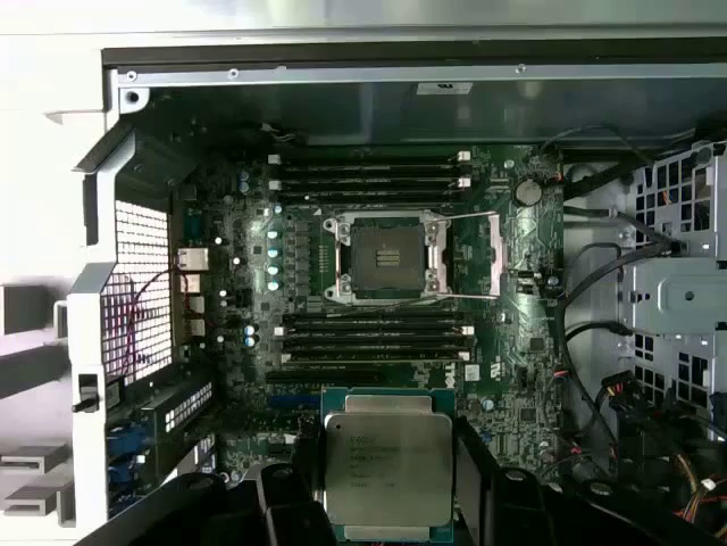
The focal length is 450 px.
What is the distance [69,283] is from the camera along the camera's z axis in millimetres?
384

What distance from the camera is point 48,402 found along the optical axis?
0.385m

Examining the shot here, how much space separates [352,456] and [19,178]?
0.403 m

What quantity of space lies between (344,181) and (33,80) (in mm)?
206

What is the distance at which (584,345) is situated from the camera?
1.216 feet

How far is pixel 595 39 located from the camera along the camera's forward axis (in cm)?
21.9

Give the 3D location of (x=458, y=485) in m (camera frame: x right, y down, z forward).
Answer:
(0.032, 0.067, 0.147)

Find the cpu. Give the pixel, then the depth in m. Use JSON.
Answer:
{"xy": [386, 460], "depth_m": 0.151}

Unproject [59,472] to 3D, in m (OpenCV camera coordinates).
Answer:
(-0.261, 0.165, 0.385)

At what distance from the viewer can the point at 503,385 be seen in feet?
1.193

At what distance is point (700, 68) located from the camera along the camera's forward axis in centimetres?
22.6

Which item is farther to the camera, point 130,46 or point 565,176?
point 565,176

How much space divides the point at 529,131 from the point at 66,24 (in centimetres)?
29.0

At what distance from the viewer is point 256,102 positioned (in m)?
0.254

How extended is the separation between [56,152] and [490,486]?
0.433 meters

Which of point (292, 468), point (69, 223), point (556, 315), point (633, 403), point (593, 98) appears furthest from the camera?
point (69, 223)

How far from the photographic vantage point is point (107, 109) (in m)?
0.217

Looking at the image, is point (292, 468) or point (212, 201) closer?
point (292, 468)
